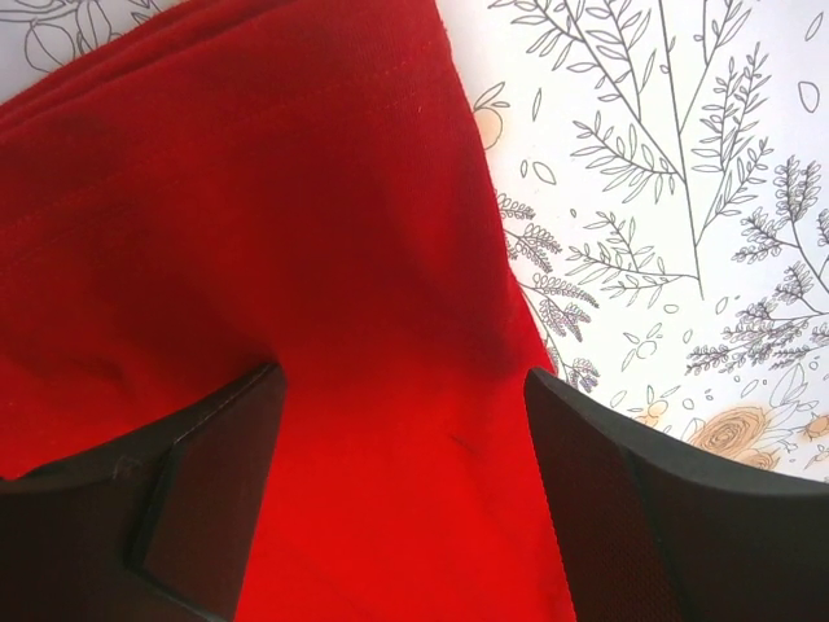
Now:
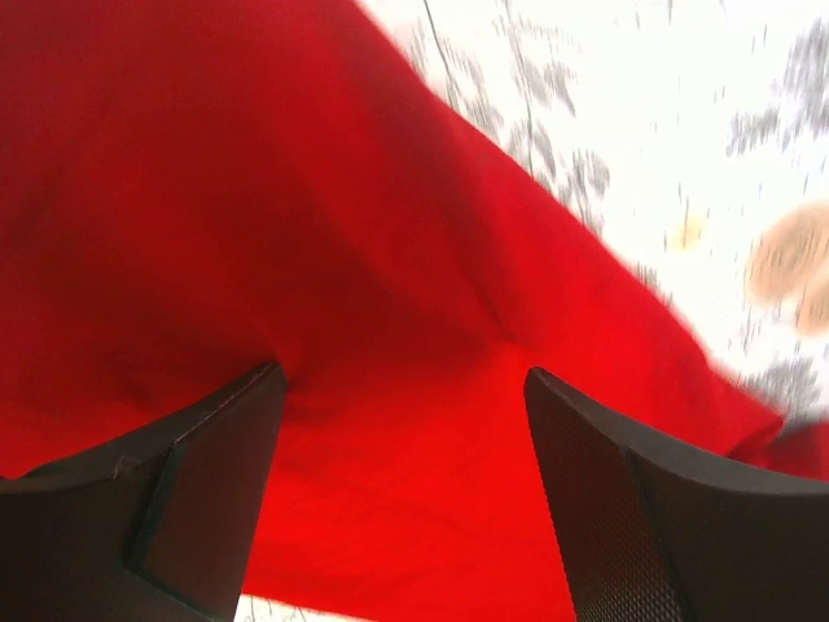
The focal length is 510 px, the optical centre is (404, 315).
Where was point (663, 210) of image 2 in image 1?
[634, 401]
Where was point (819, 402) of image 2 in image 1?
hidden
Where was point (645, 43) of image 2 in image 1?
[641, 301]
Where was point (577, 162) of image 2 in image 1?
[576, 368]
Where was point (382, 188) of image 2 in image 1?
[432, 379]
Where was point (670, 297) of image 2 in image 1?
hidden
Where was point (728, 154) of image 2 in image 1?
[689, 371]
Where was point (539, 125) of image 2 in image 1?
[554, 343]
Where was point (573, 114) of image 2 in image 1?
[580, 339]
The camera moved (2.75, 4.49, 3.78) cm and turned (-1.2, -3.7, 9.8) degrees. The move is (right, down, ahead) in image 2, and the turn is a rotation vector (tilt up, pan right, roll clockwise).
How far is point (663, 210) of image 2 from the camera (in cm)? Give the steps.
Match in image 1: (634, 401)
Lens distortion: small
Without the rotation = (634, 401) rotated by (1.2, 3.7, -9.8) degrees = (685, 348)
Parallax in y = 348 - 210 = 138 px
Pixels from centre = 348 - 315 = 33 px
Depth = (focal length · move down - pixels from centre · move ahead) / parallax = (510 · 4.49 - 33 · 3.78) / 138 = (2289.9 - 124.74) / 138 = 2165.16 / 138 = 15.7 cm
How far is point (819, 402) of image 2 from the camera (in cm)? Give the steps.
Match in image 1: hidden, so can't triangulate
Depth ≈ 24.3 cm
